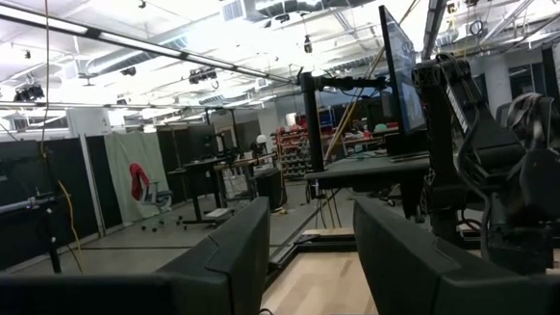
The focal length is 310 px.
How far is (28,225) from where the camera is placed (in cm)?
335.8

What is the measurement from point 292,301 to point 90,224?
14.660 ft

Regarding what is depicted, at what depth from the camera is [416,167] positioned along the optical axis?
1.01 metres

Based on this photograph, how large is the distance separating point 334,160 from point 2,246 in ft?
11.93

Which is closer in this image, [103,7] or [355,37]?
[103,7]

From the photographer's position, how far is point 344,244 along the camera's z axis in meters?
0.80

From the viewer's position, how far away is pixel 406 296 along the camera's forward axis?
0.226ft

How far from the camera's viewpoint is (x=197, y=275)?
58 millimetres

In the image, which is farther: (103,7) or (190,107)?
(190,107)

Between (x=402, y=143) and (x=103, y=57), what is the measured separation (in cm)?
456.3

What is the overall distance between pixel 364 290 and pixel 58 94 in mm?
5254

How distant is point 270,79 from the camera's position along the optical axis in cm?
531.2

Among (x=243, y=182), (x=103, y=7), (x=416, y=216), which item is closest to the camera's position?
(x=416, y=216)

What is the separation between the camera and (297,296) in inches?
24.61

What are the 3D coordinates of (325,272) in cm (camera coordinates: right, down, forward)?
(10.2, 25.7, 69.9)

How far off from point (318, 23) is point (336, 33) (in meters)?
0.39

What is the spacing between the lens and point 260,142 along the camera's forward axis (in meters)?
5.02

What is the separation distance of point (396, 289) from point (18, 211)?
165.22 inches

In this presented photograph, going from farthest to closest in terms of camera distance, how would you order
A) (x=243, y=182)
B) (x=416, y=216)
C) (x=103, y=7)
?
(x=243, y=182) → (x=103, y=7) → (x=416, y=216)

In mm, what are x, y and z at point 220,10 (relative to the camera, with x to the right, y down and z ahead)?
(-721, -1792, 3768)

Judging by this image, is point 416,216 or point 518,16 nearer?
point 416,216

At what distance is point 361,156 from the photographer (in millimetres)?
1379

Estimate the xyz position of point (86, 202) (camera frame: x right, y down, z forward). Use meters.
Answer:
(-2.606, 0.607, 4.186)
